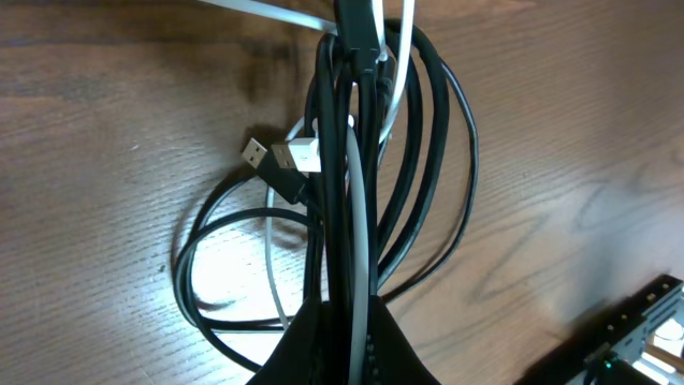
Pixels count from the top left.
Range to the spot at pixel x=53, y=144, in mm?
148 millimeters

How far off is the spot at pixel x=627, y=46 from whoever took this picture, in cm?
30.4 centimeters

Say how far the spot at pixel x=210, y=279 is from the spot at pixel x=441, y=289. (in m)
0.182 meters

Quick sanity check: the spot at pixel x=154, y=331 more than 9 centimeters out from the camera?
yes

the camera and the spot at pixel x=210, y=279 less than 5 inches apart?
no

